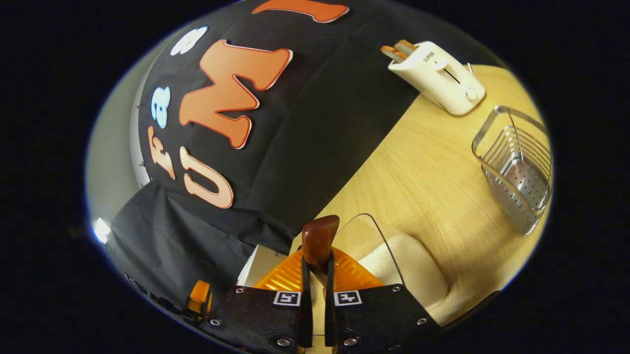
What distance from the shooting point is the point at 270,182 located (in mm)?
551

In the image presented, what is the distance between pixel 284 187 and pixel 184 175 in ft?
1.729

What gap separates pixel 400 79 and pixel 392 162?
28.7cm

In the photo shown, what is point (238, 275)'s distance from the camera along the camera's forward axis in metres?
0.784

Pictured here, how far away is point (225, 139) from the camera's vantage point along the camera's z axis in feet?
1.457

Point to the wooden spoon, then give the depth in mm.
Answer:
(320, 239), 101 mm

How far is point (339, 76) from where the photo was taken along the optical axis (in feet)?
1.072

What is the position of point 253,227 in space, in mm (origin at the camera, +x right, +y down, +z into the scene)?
(-348, 295, 797)

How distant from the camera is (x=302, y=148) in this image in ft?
1.529

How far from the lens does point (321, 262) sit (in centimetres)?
10.5

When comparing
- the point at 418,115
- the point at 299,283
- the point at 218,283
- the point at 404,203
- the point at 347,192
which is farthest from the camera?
the point at 218,283

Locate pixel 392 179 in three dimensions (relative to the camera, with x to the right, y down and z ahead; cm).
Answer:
(17.7, -0.4, 33.9)

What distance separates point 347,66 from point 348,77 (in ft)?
0.123

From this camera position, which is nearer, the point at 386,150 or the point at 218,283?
the point at 386,150

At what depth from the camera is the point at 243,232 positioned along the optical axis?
86.0 cm

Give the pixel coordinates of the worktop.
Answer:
(418,172)

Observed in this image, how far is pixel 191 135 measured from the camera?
0.435m

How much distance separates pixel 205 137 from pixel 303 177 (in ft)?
1.299

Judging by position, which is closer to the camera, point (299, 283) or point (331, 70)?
point (299, 283)

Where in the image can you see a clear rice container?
(393, 265)
